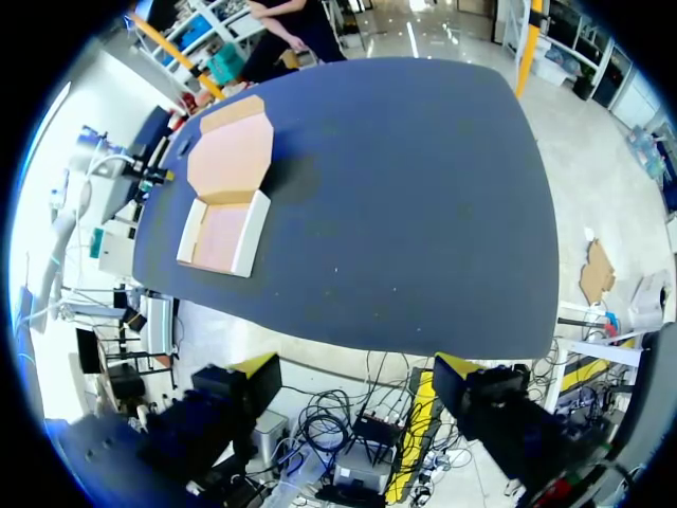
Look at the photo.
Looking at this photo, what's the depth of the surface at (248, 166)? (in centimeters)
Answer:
roughly 31.5 centimeters
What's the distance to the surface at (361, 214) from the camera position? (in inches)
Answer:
roughly 12.5 inches
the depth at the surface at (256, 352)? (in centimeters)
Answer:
roughly 116.0 centimeters
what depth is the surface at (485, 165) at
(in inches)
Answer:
roughly 11.2 inches
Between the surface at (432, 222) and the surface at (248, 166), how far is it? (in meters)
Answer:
roughly 0.310 meters
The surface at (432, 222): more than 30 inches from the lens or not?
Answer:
no
